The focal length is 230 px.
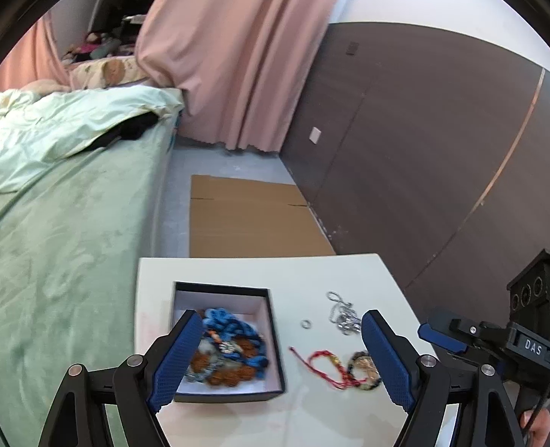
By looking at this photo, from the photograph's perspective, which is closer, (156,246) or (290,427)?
(290,427)

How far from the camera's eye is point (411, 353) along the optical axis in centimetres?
7.0

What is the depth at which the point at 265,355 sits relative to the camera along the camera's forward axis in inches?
8.51

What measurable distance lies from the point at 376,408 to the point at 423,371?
0.803 feet

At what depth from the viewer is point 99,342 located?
182mm

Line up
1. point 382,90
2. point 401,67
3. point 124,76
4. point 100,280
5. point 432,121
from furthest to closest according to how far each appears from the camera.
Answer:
1. point 124,76
2. point 382,90
3. point 401,67
4. point 432,121
5. point 100,280

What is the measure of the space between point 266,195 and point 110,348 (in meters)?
1.21

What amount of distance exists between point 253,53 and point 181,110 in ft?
1.83

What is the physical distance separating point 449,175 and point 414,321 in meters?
0.53

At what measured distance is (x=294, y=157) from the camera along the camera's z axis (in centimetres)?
158.6

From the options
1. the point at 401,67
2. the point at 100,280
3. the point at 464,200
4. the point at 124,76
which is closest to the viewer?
the point at 100,280

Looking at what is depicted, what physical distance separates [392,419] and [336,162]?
1.13 metres

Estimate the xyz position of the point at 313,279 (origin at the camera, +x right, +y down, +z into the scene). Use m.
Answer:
(0.061, 0.087, 0.356)

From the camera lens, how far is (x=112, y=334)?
0.20 m

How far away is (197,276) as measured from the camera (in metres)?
0.30

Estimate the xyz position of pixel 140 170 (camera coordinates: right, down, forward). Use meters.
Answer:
(-0.305, -0.127, 0.463)

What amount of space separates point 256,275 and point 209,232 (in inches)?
28.13

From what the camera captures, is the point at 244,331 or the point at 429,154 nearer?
the point at 244,331

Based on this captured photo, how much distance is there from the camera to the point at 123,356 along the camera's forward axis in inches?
7.33

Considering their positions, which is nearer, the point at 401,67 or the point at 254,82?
the point at 401,67

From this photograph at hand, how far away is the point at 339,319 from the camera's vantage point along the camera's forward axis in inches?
12.17

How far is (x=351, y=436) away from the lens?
173 millimetres

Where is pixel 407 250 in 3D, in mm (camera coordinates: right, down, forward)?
(475, 87, 737)
